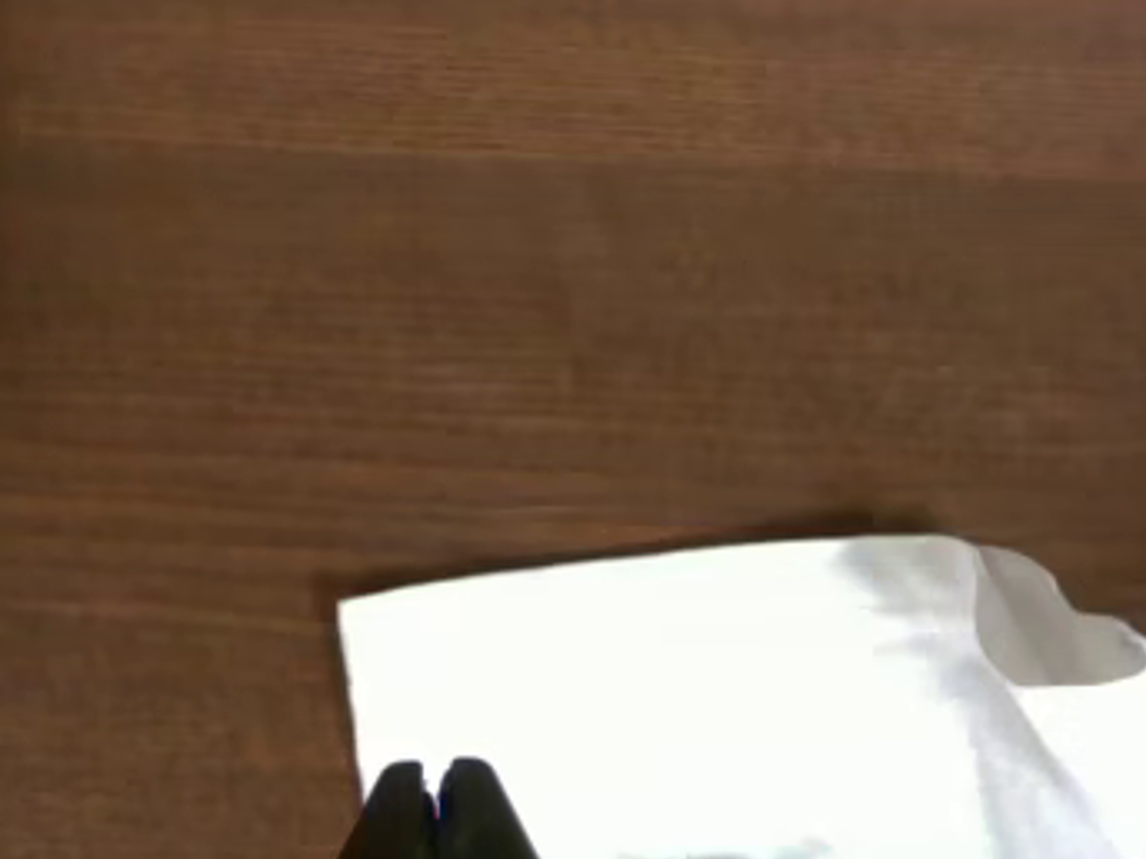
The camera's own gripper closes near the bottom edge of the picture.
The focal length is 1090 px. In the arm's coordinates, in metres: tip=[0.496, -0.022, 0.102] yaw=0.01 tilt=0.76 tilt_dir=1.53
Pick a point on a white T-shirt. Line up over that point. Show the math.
White T-shirt: pixel (901, 814)
Where the gripper would land: (417, 792)
Error right in the image: about 0.089 m
Error up in the image: about -0.003 m
Image right, in the arm's axes = (cos(yaw), sin(yaw)) = (cos(0.01), sin(0.01)) = (1.000, 0.010)
Image up, in the arm's axes = (-sin(yaw), cos(yaw)) = (-0.010, 1.000)
Move = error right * image right + error up * image up = 0.089 * (1.000, 0.010) + (-0.003) * (-0.010, 1.000) = (0.089, -0.002) m
New position = tip + move = (0.496, -0.022) + (0.089, -0.002) = (0.585, -0.024) m
Distance to move = sqrt(0.089^2 + (-0.002)^2) = 0.089 m
Lined up before the move (within 0.02 m)? 0.089 >= 0.02, so no
